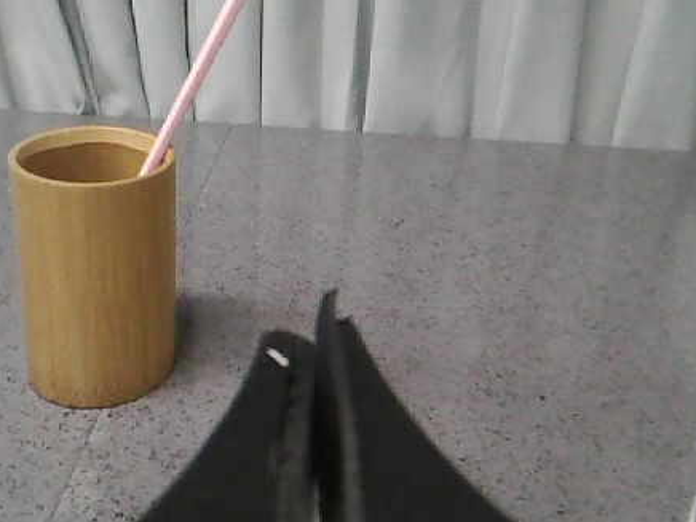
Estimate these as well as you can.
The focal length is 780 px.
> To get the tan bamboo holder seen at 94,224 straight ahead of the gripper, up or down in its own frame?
down
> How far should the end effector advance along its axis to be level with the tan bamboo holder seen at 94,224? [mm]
~242 mm
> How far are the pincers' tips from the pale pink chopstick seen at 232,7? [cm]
~31.0 cm
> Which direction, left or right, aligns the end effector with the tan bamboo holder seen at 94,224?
left
